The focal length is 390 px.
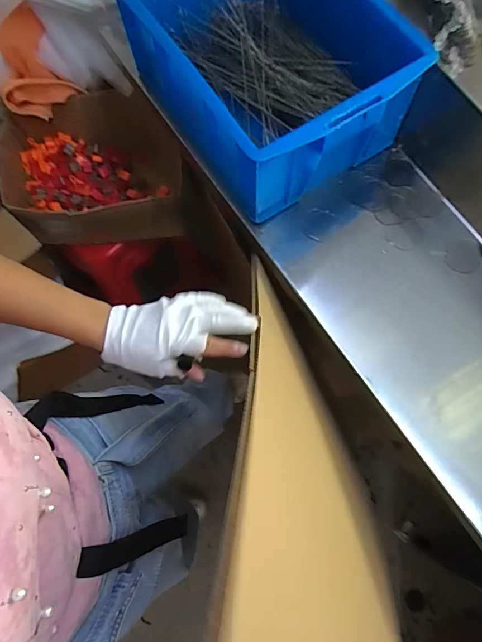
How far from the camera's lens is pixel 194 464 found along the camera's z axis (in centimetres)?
128.3

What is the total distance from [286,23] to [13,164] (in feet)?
2.17

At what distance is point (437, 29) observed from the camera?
62.8 centimetres

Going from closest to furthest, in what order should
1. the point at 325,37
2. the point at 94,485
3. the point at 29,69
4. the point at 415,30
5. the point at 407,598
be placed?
the point at 94,485
the point at 415,30
the point at 325,37
the point at 29,69
the point at 407,598

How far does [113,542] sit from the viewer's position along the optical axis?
1.240 ft

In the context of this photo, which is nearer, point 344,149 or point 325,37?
point 344,149

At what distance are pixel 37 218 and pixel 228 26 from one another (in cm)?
52.1

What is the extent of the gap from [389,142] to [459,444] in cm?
59.4

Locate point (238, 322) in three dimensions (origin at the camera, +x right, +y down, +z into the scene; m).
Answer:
(-0.002, 0.009, 0.439)

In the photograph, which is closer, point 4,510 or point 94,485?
point 4,510

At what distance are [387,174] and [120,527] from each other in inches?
26.85

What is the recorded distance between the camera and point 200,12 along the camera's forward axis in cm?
70.1

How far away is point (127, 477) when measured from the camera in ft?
1.57

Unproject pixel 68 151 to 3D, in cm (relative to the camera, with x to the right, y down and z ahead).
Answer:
(-40.8, -37.8, 103.6)

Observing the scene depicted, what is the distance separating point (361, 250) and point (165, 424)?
1.419 ft

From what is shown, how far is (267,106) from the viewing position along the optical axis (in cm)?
69.2

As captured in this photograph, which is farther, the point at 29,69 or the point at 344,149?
the point at 29,69

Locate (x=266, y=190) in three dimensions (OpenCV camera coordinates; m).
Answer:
(0.038, -0.179, 0.626)

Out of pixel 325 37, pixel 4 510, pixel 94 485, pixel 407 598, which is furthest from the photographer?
pixel 407 598

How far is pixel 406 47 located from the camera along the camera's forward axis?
64.2cm

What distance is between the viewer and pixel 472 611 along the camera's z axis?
0.98 meters

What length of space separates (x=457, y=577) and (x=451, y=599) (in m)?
0.07

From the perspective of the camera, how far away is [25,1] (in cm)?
88.8
